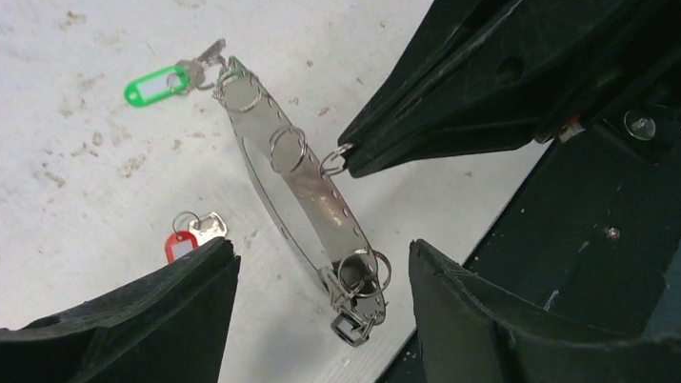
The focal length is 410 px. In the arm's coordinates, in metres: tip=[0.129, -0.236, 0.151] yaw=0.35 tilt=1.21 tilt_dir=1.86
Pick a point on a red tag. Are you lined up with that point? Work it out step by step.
Red tag: pixel (183, 236)
Where the gripper would land if lowered straight down: (294, 288)
Error right in the picture ≈ -0.078 m
Error up in the picture ≈ 0.032 m
Picture right, in the arm's axes = (cos(yaw), sin(yaw)) = (cos(0.35), sin(0.35)) = (0.939, 0.343)
Picture up, in the arm's axes = (-sin(yaw), cos(yaw)) = (-0.343, 0.939)
Move = error right · picture right + error up · picture up = -0.078 · (0.939, 0.343) + 0.032 · (-0.343, 0.939) = (-0.084, 0.003) m
Target = tip + move = (0.129, -0.236) + (-0.084, 0.003) = (0.045, -0.233) m
Length of the move = √((-0.084)² + 0.003²) = 0.084 m
Lined up (within 0.02 m)? 0.084 ≥ 0.02, so no
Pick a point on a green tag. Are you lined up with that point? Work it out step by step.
Green tag: pixel (150, 89)
Where the gripper would land if lowered straight down: (294, 288)
Error right in the picture ≈ -0.116 m
Error up in the picture ≈ 0.143 m
Picture right, in the arm's axes = (cos(yaw), sin(yaw)) = (cos(0.35), sin(0.35)) = (0.939, 0.343)
Picture up, in the arm's axes = (-sin(yaw), cos(yaw)) = (-0.343, 0.939)
Move = error right · picture right + error up · picture up = -0.116 · (0.939, 0.343) + 0.143 · (-0.343, 0.939) = (-0.158, 0.094) m
Target = tip + move = (0.129, -0.236) + (-0.158, 0.094) = (-0.029, -0.142) m
Length of the move = √((-0.158)² + 0.094²) = 0.184 m
Lined up (within 0.02 m)? 0.184 ≥ 0.02, so no
